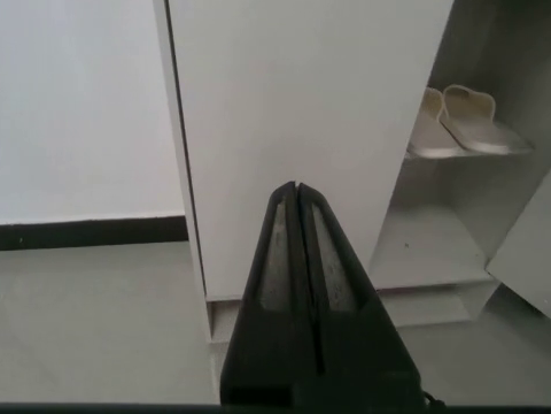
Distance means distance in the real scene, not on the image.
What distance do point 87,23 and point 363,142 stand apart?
471 millimetres

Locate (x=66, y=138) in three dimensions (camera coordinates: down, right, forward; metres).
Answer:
(-0.129, -0.396, 0.695)

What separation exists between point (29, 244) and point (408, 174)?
871mm

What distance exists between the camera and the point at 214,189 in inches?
17.23

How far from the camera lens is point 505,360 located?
0.73 meters

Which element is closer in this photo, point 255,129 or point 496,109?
point 255,129

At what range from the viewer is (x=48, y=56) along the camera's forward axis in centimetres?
60.0

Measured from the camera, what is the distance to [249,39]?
335 mm

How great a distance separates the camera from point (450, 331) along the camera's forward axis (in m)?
0.77

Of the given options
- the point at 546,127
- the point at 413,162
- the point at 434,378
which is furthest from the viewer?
the point at 413,162

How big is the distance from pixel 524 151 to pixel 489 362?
1.359ft

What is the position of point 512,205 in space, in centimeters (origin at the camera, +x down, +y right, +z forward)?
(-0.3, 39.9, 63.8)

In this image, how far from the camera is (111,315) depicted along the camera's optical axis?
0.74 meters

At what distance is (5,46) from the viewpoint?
0.58 metres

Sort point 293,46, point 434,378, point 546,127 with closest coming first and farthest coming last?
point 293,46, point 546,127, point 434,378

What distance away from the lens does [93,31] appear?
585 millimetres

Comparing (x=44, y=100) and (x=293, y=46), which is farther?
(x=44, y=100)

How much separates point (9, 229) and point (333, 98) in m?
0.79

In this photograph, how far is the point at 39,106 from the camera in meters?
0.65

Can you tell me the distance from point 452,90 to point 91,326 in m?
0.79

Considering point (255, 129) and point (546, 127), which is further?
point (546, 127)

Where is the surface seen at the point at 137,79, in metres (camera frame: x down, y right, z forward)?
(-0.220, -0.240, 0.644)

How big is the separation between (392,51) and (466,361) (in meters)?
0.63
